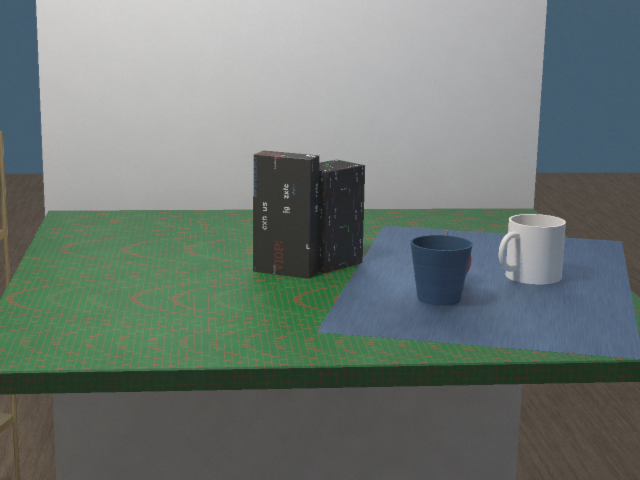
Query: From where this photo was taken, how far away is point column 371, row 214 in meters? A rough figure will do. Use a full sentence.
Result: The depth of point column 371, row 214 is 2.2 metres.
Query: Is point column 430, row 381 or is point column 422, row 293 the farther one from the camera? Use a full sentence.
Result: Of point column 430, row 381 and point column 422, row 293, the more distant from the viewpoint is point column 422, row 293.
Query: Is the camera more than 5 metres away from point column 286, row 477? Yes or no?
Result: No.
Query: Does the mug at pixel column 533, row 249 lie farther from the camera than point column 456, row 111? Yes or no?
Result: No.
Query: Depth reading at the box at pixel column 340, row 215 in meters? A rough figure will do. Use a full sentence.
Result: Measured from the camera, the box at pixel column 340, row 215 is 1.8 metres away.
Query: What's the depth of the cup at pixel column 440, row 267 in this frame in meters? A rough figure will do. Use a full sentence.
Result: The cup at pixel column 440, row 267 is at a depth of 1.7 metres.
